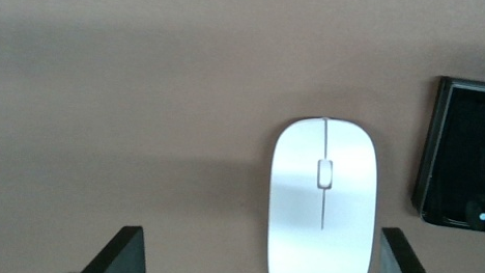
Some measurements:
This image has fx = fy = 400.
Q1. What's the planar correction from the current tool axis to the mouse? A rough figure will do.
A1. Right by 3 centimetres and up by 0 centimetres.

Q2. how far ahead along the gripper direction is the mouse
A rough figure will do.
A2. 4 centimetres.

